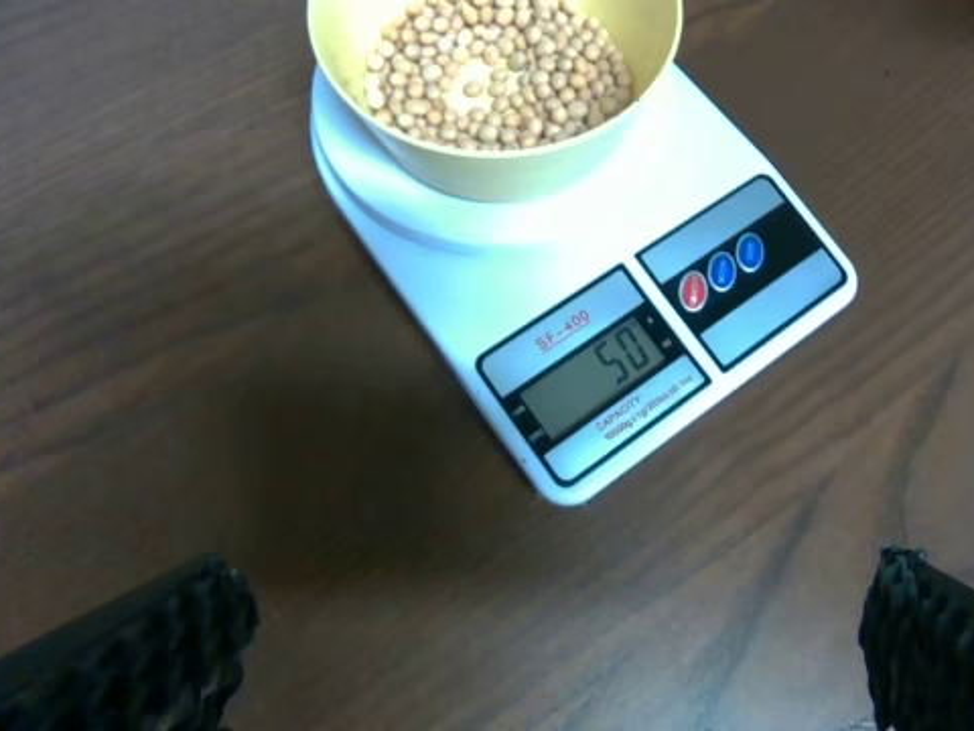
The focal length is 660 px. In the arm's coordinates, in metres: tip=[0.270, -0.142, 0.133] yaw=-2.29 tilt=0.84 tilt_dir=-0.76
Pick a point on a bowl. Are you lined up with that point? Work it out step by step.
Bowl: pixel (473, 173)
Going straight down, the gripper lands at: (542, 618)
Offset right in the picture ≈ -0.026 m
Offset up in the picture ≈ 0.133 m
Picture right, in the arm's axes = (cos(yaw), sin(yaw)) = (cos(-2.29), sin(-2.29)) = (-0.659, -0.752)
Picture up, in the arm's axes = (-sin(yaw), cos(yaw)) = (0.752, -0.659)
Move = offset right × picture right + offset up × picture up = -0.026 × (-0.659, -0.752) + 0.133 × (0.752, -0.659) = (0.117, -0.068) m
Goal = tip + move = (0.270, -0.142) + (0.117, -0.068) = (0.387, -0.210) m
Length of the move = √(0.117² + (-0.068)²) = 0.135 m
Lined up (within 0.02 m)? 0.135 ≥ 0.02, so no
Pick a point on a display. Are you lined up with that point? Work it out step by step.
Display: pixel (619, 358)
Going straight down, the gripper lands at: (542, 618)
Offset right in the picture ≈ 0.026 m
Offset up in the picture ≈ 0.088 m
Picture right, in the arm's axes = (cos(yaw), sin(yaw)) = (cos(-2.29), sin(-2.29)) = (-0.659, -0.752)
Picture up, in the arm's axes = (-sin(yaw), cos(yaw)) = (0.752, -0.659)
Move = offset right × picture right + offset up × picture up = 0.026 × (-0.659, -0.752) + 0.088 × (0.752, -0.659) = (0.049, -0.078) m
Goal = tip + move = (0.270, -0.142) + (0.049, -0.078) = (0.319, -0.220) m
Length of the move = √(0.049² + (-0.078)²) = 0.092 m
Lined up (within 0.02 m)? 0.092 ≥ 0.02, so no
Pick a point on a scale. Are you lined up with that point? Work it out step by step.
Scale: pixel (609, 297)
Going straight down, the gripper lands at: (542, 618)
Offset right in the picture ≈ 0.022 m
Offset up in the picture ≈ 0.111 m
Picture right, in the arm's axes = (cos(yaw), sin(yaw)) = (cos(-2.29), sin(-2.29)) = (-0.659, -0.752)
Picture up, in the arm's axes = (-sin(yaw), cos(yaw)) = (0.752, -0.659)
Move = offset right × picture right + offset up × picture up = 0.022 × (-0.659, -0.752) + 0.111 × (0.752, -0.659) = (0.069, -0.090) m
Goal = tip + move = (0.270, -0.142) + (0.069, -0.090) = (0.339, -0.232) m
Length of the move = √(0.069² + (-0.090)²) = 0.113 m
Lined up (within 0.02 m)? 0.113 ≥ 0.02, so no
